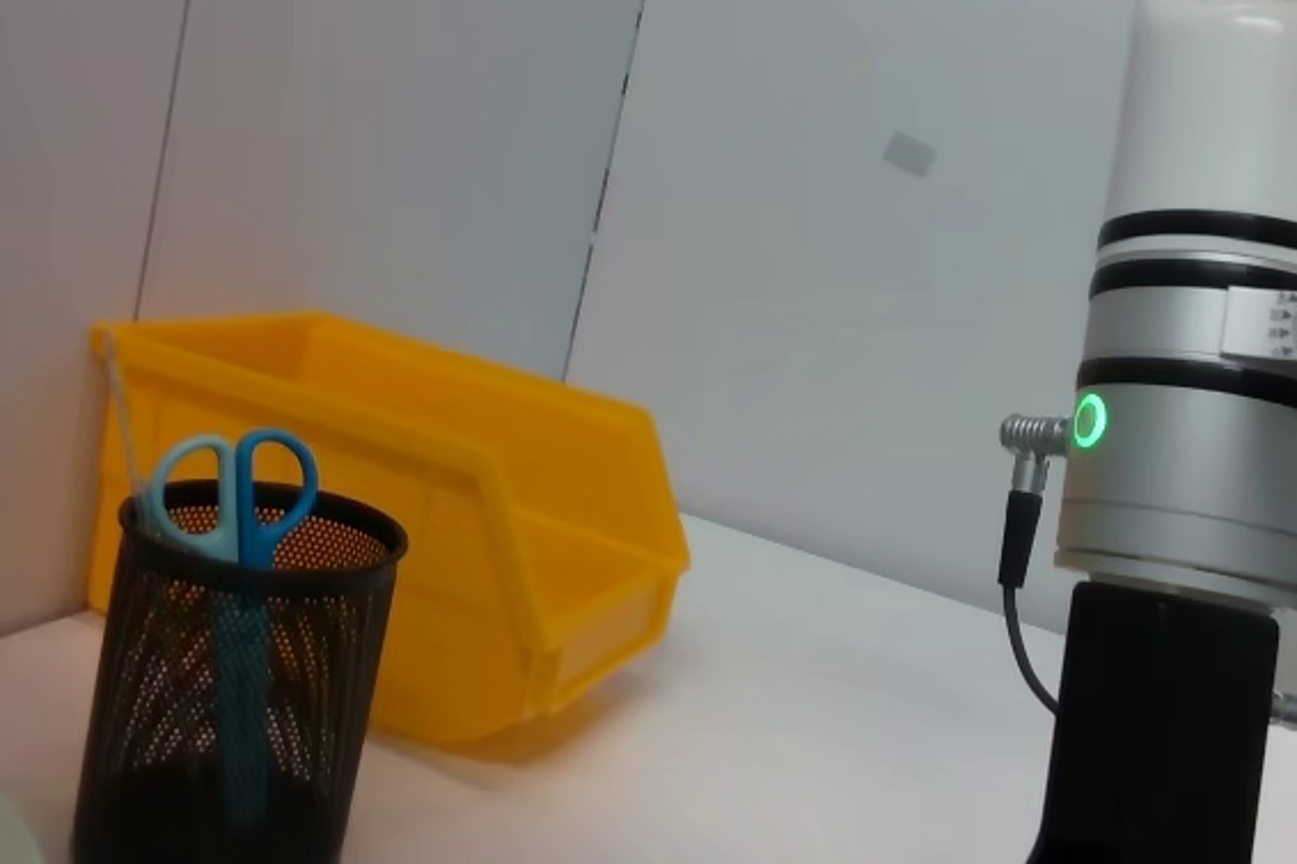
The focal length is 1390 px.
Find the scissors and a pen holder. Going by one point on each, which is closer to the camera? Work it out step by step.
Scissors: pixel (225, 503), depth ≈ 43.5 cm
Pen holder: pixel (218, 693), depth ≈ 38.0 cm
Compare the depths: 38.0 < 43.5
Closer: pen holder
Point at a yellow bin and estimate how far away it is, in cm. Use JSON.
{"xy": [438, 532], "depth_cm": 49.4}
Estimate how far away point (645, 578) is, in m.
0.567
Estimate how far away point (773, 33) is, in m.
0.896
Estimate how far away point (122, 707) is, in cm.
38.5
